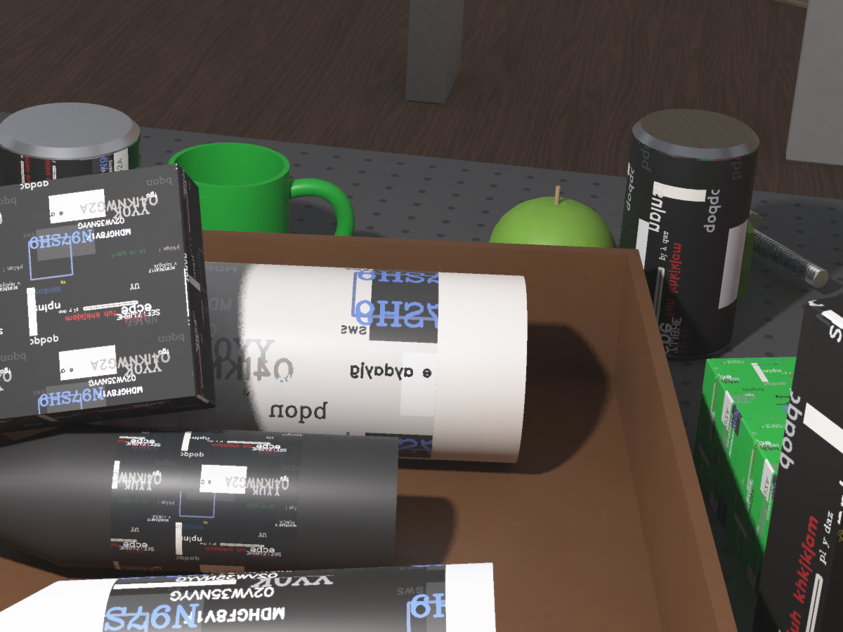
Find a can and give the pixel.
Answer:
(690, 222)

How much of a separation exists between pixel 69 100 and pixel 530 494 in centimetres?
244.6

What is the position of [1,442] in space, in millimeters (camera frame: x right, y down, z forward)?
(-198, 60, 837)

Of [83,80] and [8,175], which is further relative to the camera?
[83,80]

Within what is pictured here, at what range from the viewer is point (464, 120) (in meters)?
3.132

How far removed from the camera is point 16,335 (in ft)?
2.366

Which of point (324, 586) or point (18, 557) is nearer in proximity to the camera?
point (324, 586)

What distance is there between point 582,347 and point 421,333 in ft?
0.484

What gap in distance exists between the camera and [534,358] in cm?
91.6

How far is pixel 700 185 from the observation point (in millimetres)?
900

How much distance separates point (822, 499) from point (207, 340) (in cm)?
26.1

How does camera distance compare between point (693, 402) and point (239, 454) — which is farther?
point (693, 402)

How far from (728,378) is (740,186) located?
141 mm

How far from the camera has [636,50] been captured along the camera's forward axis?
353.7 centimetres

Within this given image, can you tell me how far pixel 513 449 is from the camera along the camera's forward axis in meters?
0.808

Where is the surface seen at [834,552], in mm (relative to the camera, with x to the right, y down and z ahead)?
(150, 86, 643)

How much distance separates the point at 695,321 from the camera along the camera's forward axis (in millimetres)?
935

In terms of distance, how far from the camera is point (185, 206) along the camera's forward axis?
729 mm
